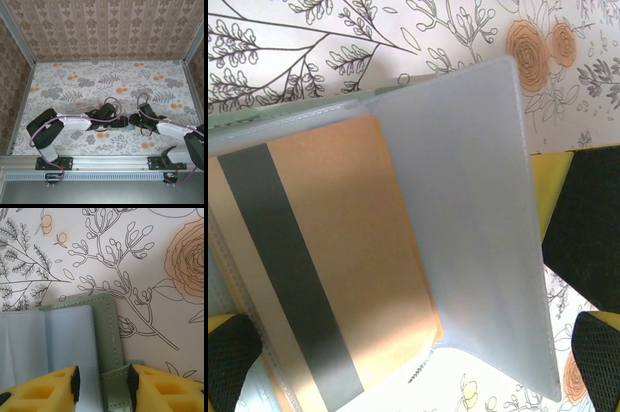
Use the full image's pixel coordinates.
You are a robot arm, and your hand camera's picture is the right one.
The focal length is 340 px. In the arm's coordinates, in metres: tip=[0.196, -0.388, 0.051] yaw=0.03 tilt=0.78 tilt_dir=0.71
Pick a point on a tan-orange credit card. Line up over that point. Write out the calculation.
Tan-orange credit card: pixel (321, 257)
Going straight down, the gripper lands at: (368, 309)
Offset right in the picture ~ -0.016 m
Offset up in the picture ~ 0.019 m
Picture right, in the arm's axes = (cos(yaw), sin(yaw)) = (cos(0.03), sin(0.03)) = (1.000, 0.030)
Picture up, in the arm's axes = (-sin(yaw), cos(yaw)) = (-0.030, 1.000)
Move = offset right * picture right + offset up * picture up = -0.016 * (1.000, 0.030) + 0.019 * (-0.030, 1.000) = (-0.017, 0.019) m
Target = tip + move = (0.196, -0.388) + (-0.017, 0.019) = (0.179, -0.369) m
Length of the move = sqrt((-0.017)**2 + 0.019**2) = 0.025 m
Lined up to begin with (within 0.02 m)? 0.025 >= 0.02, so no
